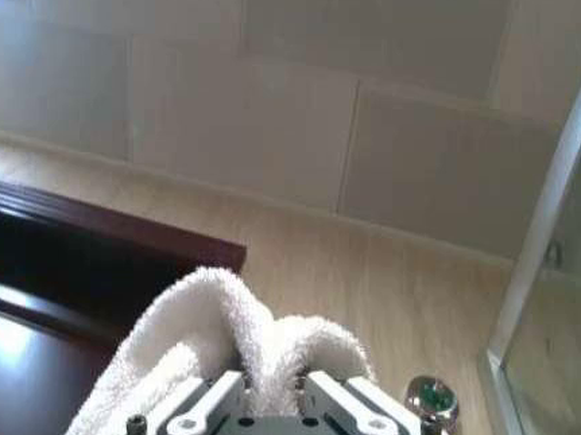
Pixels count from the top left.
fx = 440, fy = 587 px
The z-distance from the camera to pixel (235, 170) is 119.2 cm.
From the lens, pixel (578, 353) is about 70.9 cm away.
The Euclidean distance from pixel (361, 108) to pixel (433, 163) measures 20.2 cm.
